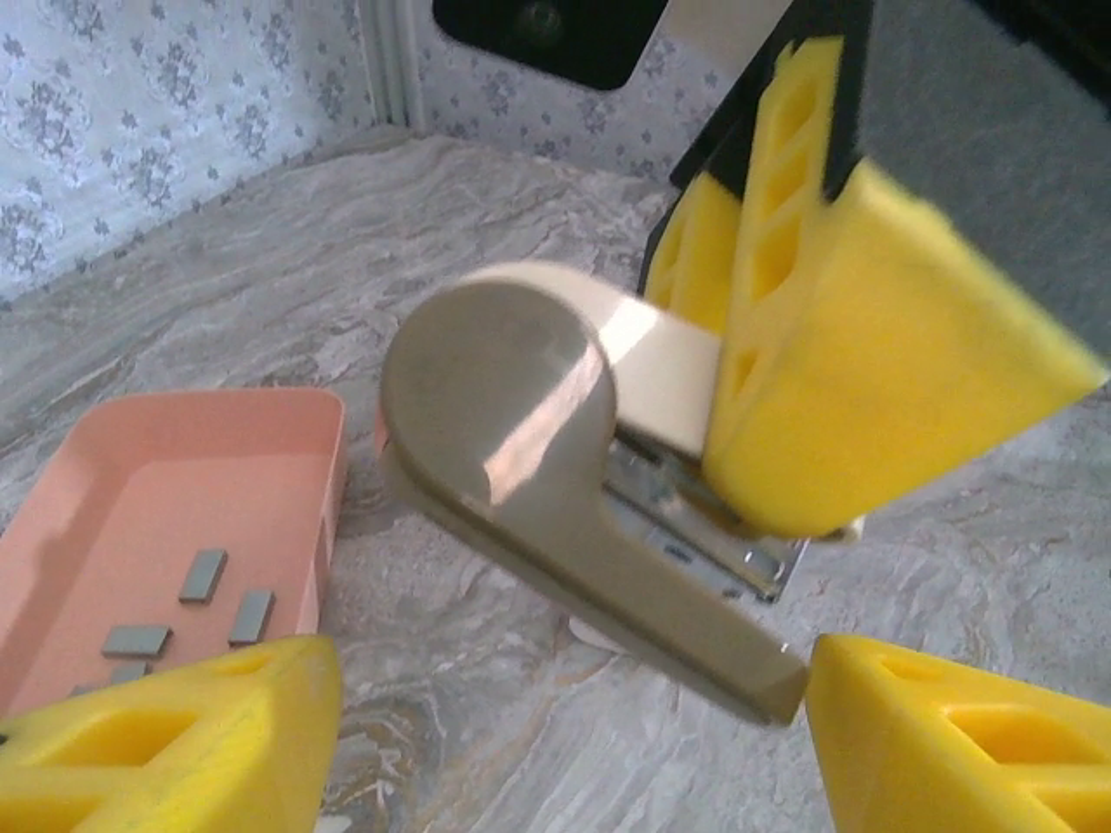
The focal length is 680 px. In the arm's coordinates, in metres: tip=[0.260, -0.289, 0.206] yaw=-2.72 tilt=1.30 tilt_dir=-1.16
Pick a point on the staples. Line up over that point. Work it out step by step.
Staples: at (202, 577)
Going straight down, the gripper lands at: (573, 673)
Offset right in the picture ≈ -0.171 m
Offset up in the picture ≈ 0.140 m
Picture right, in the arm's axes = (cos(yaw), sin(yaw)) = (cos(-2.72), sin(-2.72)) = (-0.912, -0.409)
Picture up, in the arm's axes = (-sin(yaw), cos(yaw)) = (0.409, -0.912)
Move = offset right × picture right + offset up × picture up = -0.171 × (-0.912, -0.409) + 0.140 × (0.409, -0.912) = (0.213, -0.058) m
Goal = tip + move = (0.260, -0.289) + (0.213, -0.058) = (0.473, -0.347) m
Length of the move = √(0.213² + (-0.058)²) = 0.221 m
Lined up already (within 0.02 m)? 0.221 ≥ 0.02, so no
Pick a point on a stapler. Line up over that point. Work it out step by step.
Stapler: at (523, 434)
Going straight down, the gripper lands at: (573, 673)
Offset right in the picture ≈ -0.006 m
Offset up in the picture ≈ 0.005 m
Picture right, in the arm's axes = (cos(yaw), sin(yaw)) = (cos(-2.72), sin(-2.72)) = (-0.912, -0.409)
Picture up, in the arm's axes = (-sin(yaw), cos(yaw)) = (0.409, -0.912)
Move = offset right × picture right + offset up × picture up = -0.006 × (-0.912, -0.409) + 0.005 × (0.409, -0.912) = (0.008, -0.002) m
Goal = tip + move = (0.260, -0.289) + (0.008, -0.002) = (0.268, -0.291) m
Length of the move = √(0.008² + (-0.002)²) = 0.008 m
Lined up already (within 0.02 m)? 0.008 < 0.02, so yes
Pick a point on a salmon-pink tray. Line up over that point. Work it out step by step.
Salmon-pink tray: at (217, 417)
Going straight down, the gripper lands at: (573, 673)
Offset right in the picture ≈ -0.185 m
Offset up in the picture ≈ 0.222 m
Picture right, in the arm's axes = (cos(yaw), sin(yaw)) = (cos(-2.72), sin(-2.72)) = (-0.912, -0.409)
Picture up, in the arm's axes = (-sin(yaw), cos(yaw)) = (0.409, -0.912)
Move = offset right × picture right + offset up × picture up = -0.185 × (-0.912, -0.409) + 0.222 × (0.409, -0.912) = (0.260, -0.127) m
Goal = tip + move = (0.260, -0.289) + (0.260, -0.127) = (0.520, -0.416) m
Length of the move = √(0.260² + (-0.127)²) = 0.289 m
Lined up already (within 0.02 m)? 0.289 ≥ 0.02, so no
